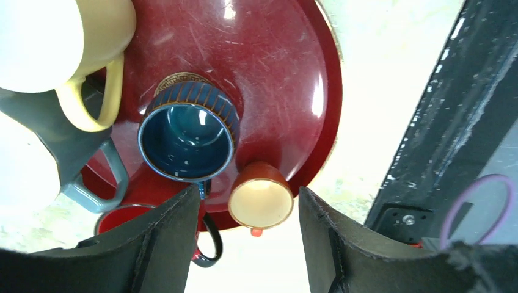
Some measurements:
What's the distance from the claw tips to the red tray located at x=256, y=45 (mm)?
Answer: 149mm
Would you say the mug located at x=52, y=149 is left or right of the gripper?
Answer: left
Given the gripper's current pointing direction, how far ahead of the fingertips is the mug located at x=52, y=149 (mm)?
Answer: 26mm
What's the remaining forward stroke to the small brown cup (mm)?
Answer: 54mm
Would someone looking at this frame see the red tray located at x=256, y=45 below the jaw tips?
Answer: no
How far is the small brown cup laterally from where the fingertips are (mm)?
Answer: right by 7mm
